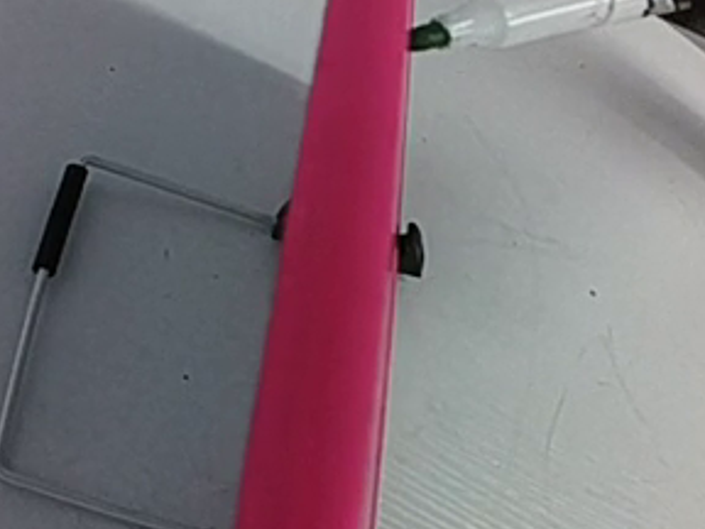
- the surface at [647, 366] distance to camera: 18 in.
- point-to-point distance the surface at [647, 366]–the surface at [667, 238]: 4 in.
- the surface at [667, 238] depth: 21 in.
- the surface at [630, 184] vs the surface at [481, 238] closest: The surface at [481, 238].
- nearer item, the surface at [89, 226] vs the surface at [82, 1]: The surface at [89, 226].
- distance camera to the surface at [209, 224]: 15 in.
